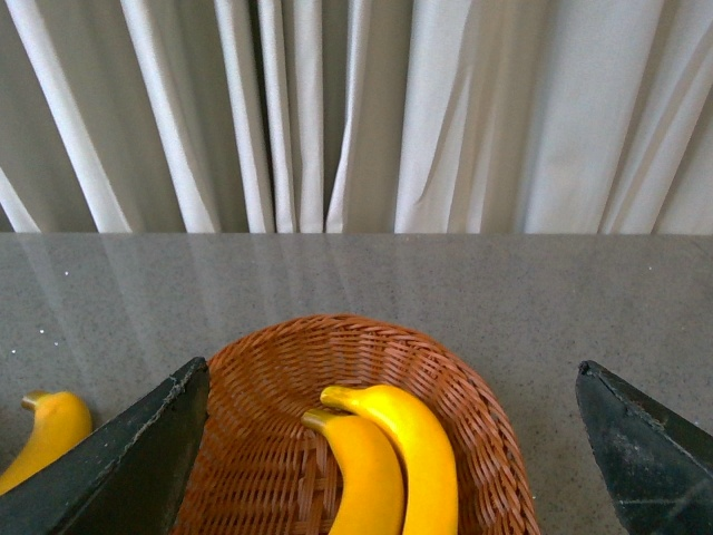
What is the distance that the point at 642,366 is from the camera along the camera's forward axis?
418mm

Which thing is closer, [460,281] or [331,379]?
[331,379]

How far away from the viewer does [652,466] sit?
0.08 meters

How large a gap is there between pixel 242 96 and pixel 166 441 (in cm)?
53.0

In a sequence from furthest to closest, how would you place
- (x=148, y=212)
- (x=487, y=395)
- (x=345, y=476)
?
(x=148, y=212)
(x=487, y=395)
(x=345, y=476)

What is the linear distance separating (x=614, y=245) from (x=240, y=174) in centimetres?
53.1

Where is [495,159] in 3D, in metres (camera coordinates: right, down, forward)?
(0.181, -0.147, 0.577)

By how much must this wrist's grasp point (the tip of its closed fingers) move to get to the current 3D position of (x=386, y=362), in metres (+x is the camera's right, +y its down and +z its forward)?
(0.016, 0.052, 0.268)

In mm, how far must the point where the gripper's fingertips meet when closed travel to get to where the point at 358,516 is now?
187

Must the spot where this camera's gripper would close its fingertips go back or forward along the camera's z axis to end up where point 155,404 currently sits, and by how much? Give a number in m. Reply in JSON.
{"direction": "back", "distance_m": 0.021}

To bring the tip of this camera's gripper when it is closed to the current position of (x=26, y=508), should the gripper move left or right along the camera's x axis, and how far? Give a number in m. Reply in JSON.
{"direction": "left", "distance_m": 0.051}

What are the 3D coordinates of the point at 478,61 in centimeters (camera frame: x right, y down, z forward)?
(13.5, -23.4, 49.0)

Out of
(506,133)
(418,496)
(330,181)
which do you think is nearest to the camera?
(418,496)

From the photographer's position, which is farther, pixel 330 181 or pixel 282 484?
pixel 330 181

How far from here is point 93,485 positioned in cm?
6.2

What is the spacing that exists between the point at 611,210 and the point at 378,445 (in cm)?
49.6

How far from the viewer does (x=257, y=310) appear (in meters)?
0.50

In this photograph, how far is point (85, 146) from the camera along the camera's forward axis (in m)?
0.58

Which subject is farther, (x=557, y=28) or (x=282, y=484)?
(x=557, y=28)

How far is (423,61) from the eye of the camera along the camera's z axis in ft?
1.62

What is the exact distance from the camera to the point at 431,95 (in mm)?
508

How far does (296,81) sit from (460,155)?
21.8 centimetres

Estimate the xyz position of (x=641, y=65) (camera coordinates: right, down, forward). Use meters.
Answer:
(0.311, -0.227, 0.480)

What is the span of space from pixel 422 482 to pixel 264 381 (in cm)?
15.5

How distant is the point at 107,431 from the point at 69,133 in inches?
25.03

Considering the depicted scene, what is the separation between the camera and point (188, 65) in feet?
1.81

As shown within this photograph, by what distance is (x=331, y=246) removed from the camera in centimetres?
61.2
